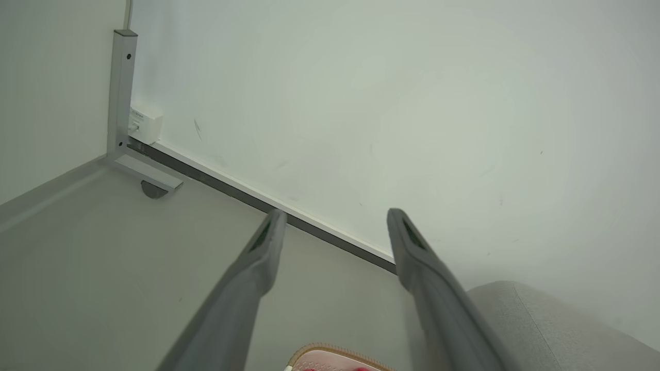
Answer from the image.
pixel (x=338, y=178) depth from viewpoint	763 millimeters.
pixel (x=408, y=114) distance from viewpoint	648 millimeters.
pixel (x=530, y=182) depth	705 millimeters.
pixel (x=339, y=156) depth beyond pixel (x=427, y=269)	651 millimeters.
distance camera to pixel (x=291, y=127)	695 millimeters.
range pixel (x=291, y=127) to pixel (x=339, y=156)	160 millimeters.
pixel (x=168, y=162) camera distance	767 millimeters.
